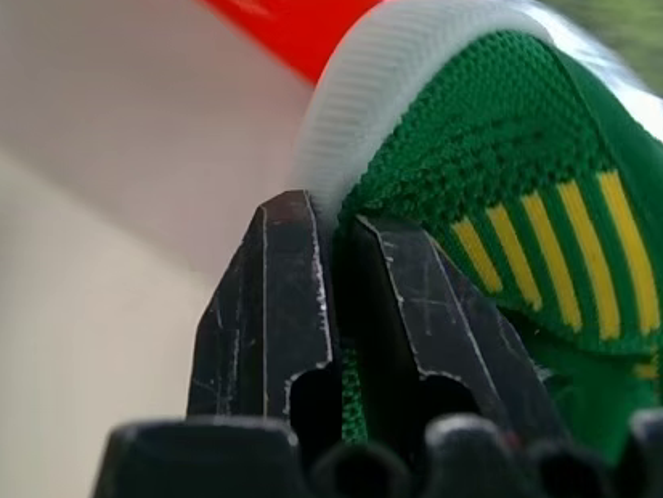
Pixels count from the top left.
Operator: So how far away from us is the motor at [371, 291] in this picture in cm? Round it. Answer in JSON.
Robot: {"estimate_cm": null}
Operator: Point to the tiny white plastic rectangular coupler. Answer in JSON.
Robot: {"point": null}
